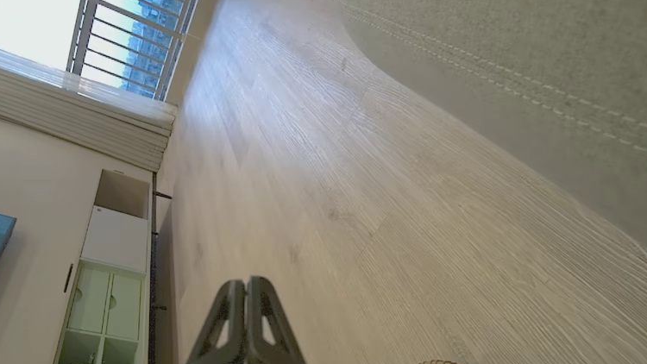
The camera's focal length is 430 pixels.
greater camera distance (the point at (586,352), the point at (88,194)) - the point at (88,194)
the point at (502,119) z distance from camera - 0.9ft
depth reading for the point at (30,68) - 10.8ft
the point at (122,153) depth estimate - 12.2ft
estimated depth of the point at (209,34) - 11.1ft
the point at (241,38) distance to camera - 7.6ft
